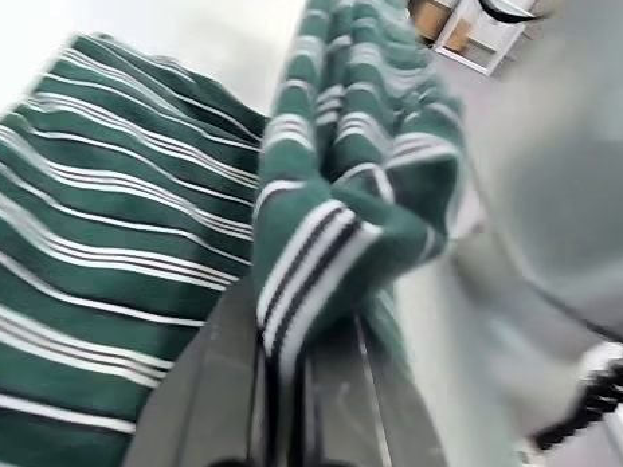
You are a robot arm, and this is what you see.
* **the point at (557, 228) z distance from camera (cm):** 16.0
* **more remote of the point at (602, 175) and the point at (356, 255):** point at (602, 175)
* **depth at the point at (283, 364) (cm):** 6.4
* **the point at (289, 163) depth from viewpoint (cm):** 7.3
